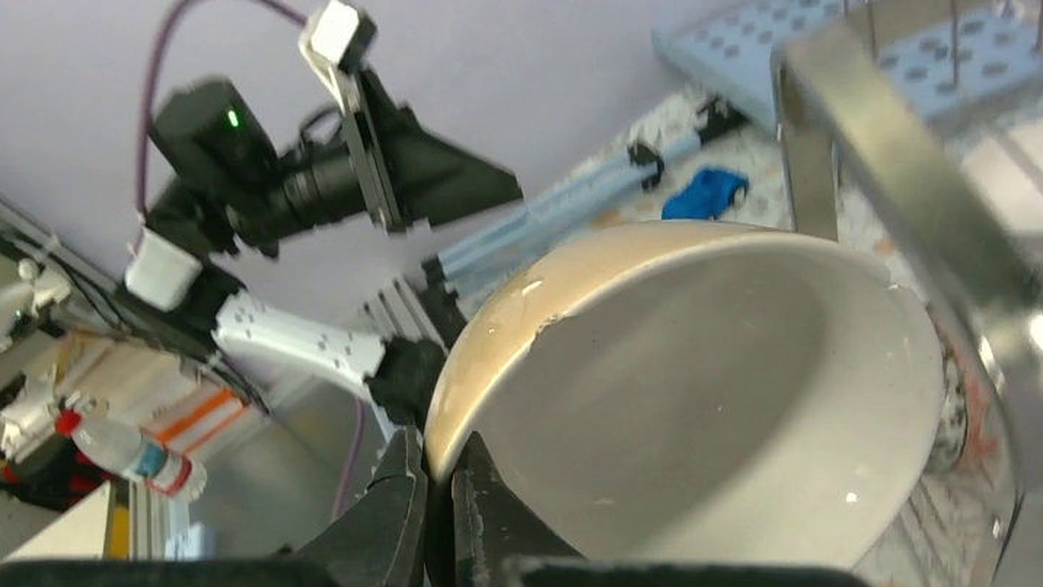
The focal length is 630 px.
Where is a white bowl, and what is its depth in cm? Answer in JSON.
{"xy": [691, 379], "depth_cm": 17.4}
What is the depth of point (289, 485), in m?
0.865
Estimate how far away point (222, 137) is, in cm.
39.4
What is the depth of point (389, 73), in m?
0.796
